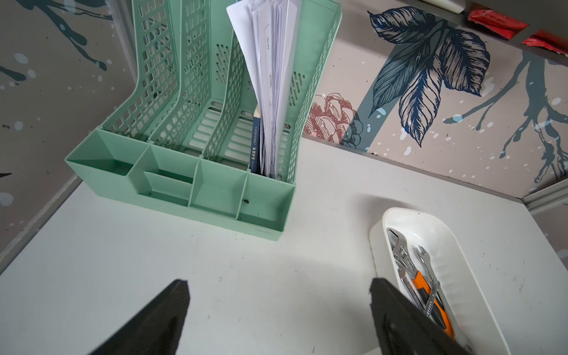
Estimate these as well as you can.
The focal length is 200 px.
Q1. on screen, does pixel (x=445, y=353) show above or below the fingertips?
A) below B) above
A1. A

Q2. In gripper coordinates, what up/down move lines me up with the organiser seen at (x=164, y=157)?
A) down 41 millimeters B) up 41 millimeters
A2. A

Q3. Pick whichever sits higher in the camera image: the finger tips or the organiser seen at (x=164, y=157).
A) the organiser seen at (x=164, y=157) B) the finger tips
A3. A

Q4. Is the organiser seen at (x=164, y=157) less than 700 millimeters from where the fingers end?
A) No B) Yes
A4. B

